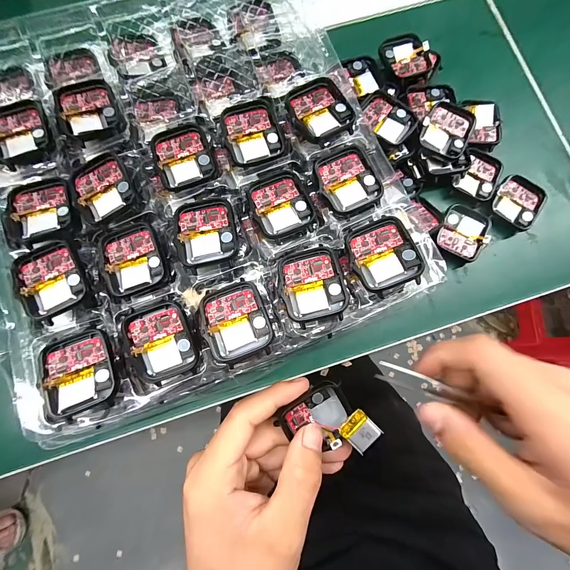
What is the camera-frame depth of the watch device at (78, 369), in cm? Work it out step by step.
Edges: (70, 338), (83, 410)
Actual size parallel to the image plane ~ 4.2 cm
Size in pixels = sqrt((83 - 70)**2 + (410 - 338)**2) = 73 px
Focal length ~ 280 px
Depth = focal length * actual size / size in pixels = 280 * 4.2 / 73 = 16.1 cm
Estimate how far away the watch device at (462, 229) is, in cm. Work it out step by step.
Edges: (443, 221), (488, 243)
Actual size parallel to the image plane ~ 4.1 cm
Size in pixels = sqrt((488 - 443)**2 + (243 - 221)**2) = 50 px
Depth = focal length * actual size / size in pixels = 280 * 4.1 / 50 = 23.0 cm
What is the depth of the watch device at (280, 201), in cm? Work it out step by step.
Edges: (263, 179), (290, 235)
Actual size parallel to the image plane ~ 4.1 cm
Size in pixels = sqrt((290 - 263)**2 + (235 - 179)**2) = 62 px
Depth = focal length * actual size / size in pixels = 280 * 4.1 / 62 = 18.5 cm
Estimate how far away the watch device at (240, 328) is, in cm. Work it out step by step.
Edges: (221, 290), (247, 356)
Actual size parallel to the image plane ~ 4.2 cm
Size in pixels = sqrt((247 - 221)**2 + (356 - 290)**2) = 71 px
Depth = focal length * actual size / size in pixels = 280 * 4.2 / 71 = 16.6 cm
